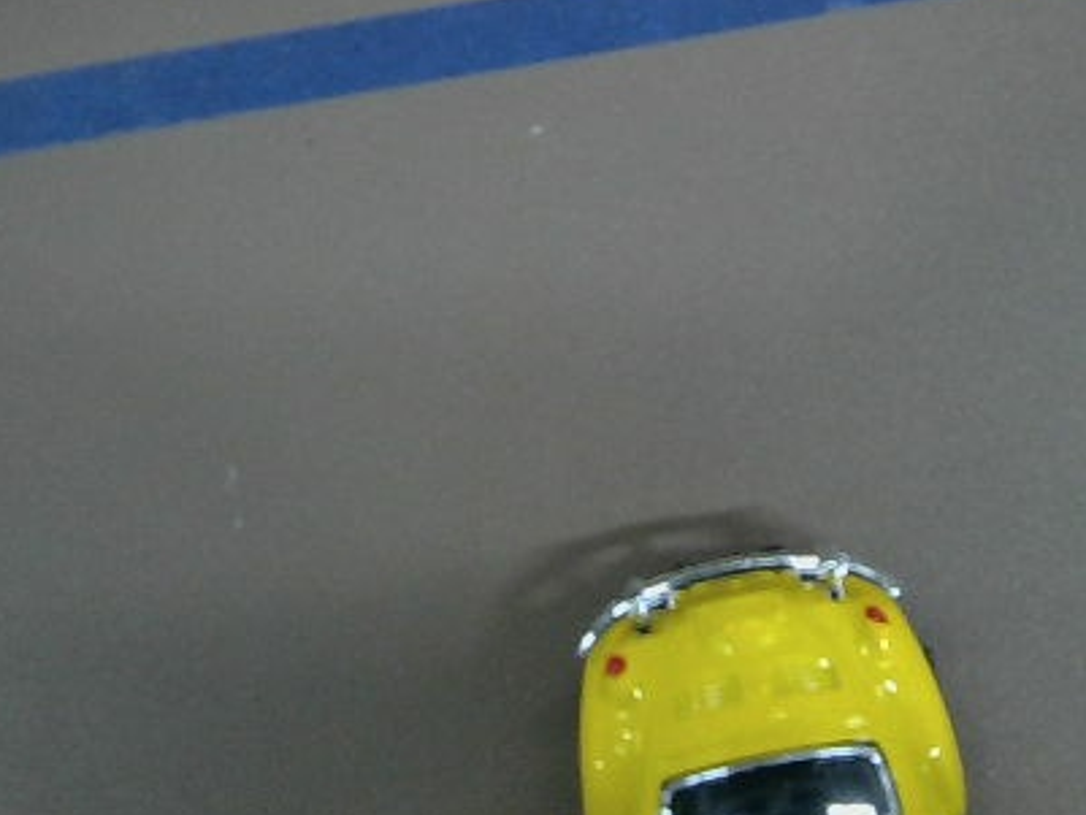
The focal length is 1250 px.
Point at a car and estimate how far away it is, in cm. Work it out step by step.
Pixel: (767, 740)
Edge pixels: (580, 739), (953, 731)
Size in the image = √((953 − 580)² + (739 − 731)²) = 373 px
Actual size ≈ 4.3 cm
Distance = focal length × actual size / size in the image = 1250 × 4.3 / 373 = 14.4 cm
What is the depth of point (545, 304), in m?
0.169
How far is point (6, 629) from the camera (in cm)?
16.7
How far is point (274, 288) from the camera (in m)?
0.168
